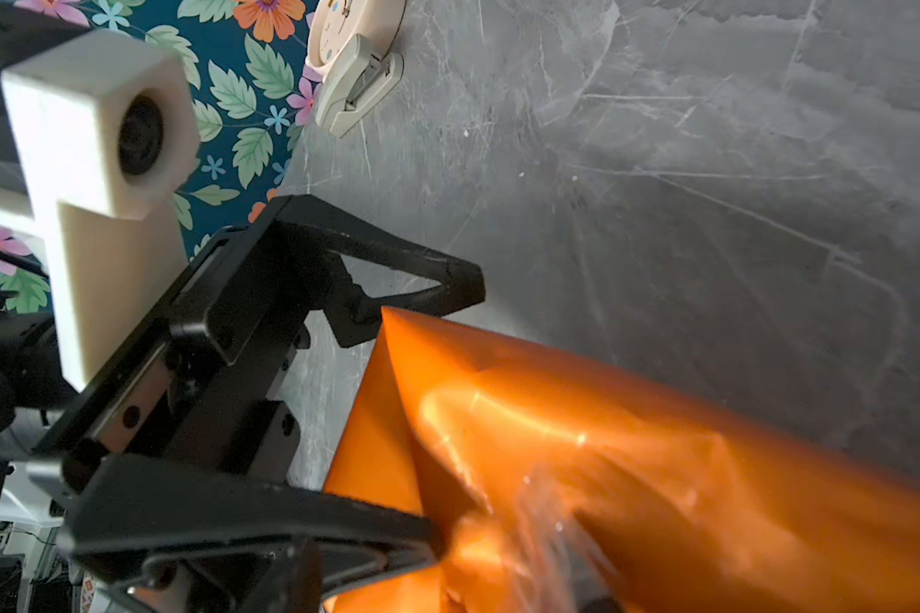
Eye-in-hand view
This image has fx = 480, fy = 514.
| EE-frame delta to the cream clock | Left by 5.7 cm, up by 9.7 cm, forward by 43.5 cm. |
